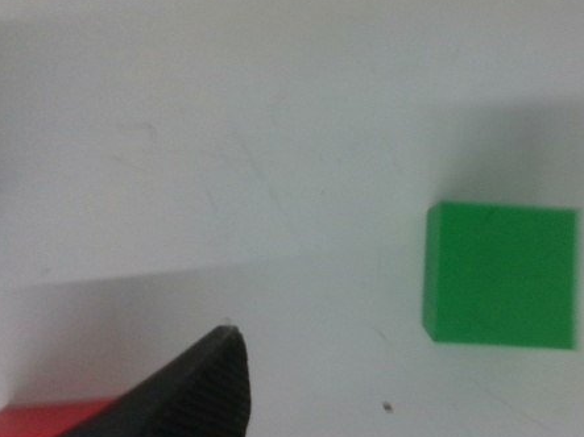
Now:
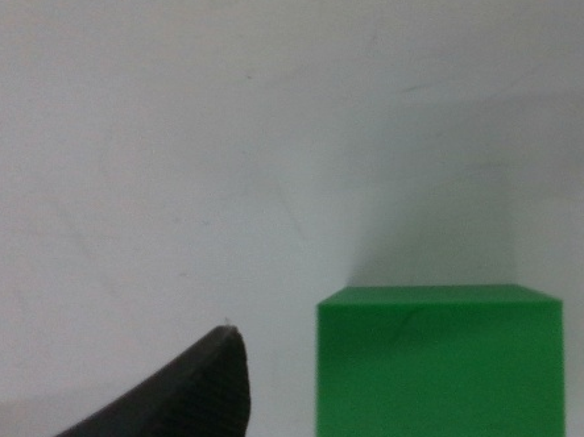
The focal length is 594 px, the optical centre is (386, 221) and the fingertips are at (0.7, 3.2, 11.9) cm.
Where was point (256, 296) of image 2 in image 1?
[370, 212]
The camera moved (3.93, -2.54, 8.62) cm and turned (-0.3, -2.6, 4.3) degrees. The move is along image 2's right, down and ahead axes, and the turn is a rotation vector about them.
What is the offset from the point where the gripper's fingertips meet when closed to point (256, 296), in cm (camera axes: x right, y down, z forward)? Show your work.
In image 1: (370, 212)
Lens distortion: small
With the camera's turn undone = (370, 212) rotated by (0.3, 2.6, -4.3) degrees = (396, 209)
Parallax in x = 396 - 256 = 140 px
Pixels from centre = 396 - 386 = 10 px
Depth = (focal length × move right - pixels from centre × move ahead) / parallax = (594 × 3.93 - 10 × 8.62) / 140 = (2334.42 - 86.2) / 140 = 2248.22 / 140 = 16.1 cm
Right of the camera = (x - centre x) × depth / focal length = (256 - 386) × 16.1 / 594 = -3.5 cm
Down from the camera = (y - centre y) × depth / focal length = (296 - 221) × 16.1 / 594 = 2.0 cm
Offset = (right, down, depth) - fingertips = (-3.5, 2.0, 16.1) - (0.7, 3.2, 11.9) = (-4.2, -1.2, 4.2) cm
If I closed now, would that point be between the fingertips? no
